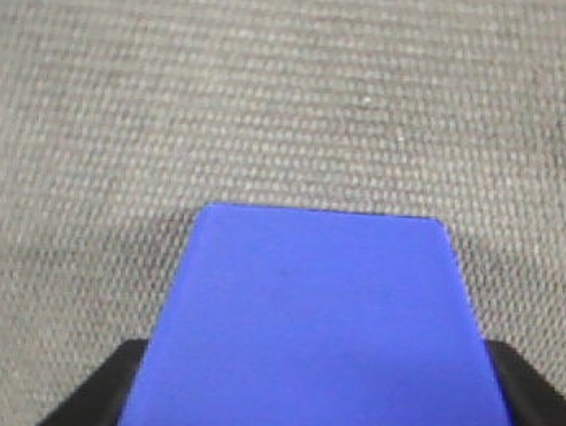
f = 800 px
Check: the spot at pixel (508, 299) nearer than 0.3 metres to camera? yes
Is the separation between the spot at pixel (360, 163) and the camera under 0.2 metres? yes
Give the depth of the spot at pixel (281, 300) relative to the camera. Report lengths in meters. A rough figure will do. 0.11
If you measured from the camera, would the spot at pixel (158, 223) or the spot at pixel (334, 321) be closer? spot at pixel (334, 321)
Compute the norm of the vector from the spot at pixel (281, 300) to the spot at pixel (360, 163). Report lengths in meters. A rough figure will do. 0.04
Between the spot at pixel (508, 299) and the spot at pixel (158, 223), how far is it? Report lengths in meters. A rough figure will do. 0.07
